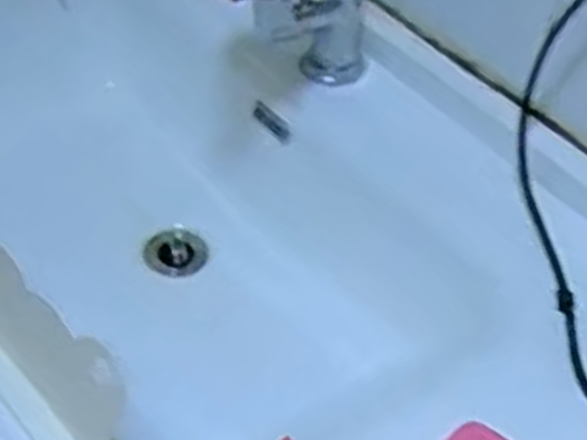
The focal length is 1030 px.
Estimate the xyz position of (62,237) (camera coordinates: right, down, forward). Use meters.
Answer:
(-0.206, 0.016, 0.907)

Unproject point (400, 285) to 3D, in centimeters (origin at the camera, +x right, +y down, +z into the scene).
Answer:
(8.6, 5.4, 83.3)

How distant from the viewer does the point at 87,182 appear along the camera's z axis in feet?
3.113

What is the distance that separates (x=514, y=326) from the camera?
778 millimetres

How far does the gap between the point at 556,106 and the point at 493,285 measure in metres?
0.145

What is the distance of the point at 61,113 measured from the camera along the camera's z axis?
0.982 meters

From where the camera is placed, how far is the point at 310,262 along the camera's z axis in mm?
876

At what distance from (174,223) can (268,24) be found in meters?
0.201

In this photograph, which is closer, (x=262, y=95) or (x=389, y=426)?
(x=389, y=426)

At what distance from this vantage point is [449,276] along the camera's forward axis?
0.813m

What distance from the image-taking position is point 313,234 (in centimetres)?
88.3

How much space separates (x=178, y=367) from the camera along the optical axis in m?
0.865

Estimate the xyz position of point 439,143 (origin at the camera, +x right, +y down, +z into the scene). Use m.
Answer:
(0.117, -0.061, 0.844)

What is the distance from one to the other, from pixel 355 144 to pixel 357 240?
0.082m

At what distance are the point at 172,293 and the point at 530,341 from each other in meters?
0.312

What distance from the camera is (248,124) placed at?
3.031ft

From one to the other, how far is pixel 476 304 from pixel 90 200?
0.366 meters

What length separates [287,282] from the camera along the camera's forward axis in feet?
2.878

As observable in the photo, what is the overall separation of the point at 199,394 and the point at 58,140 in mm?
291
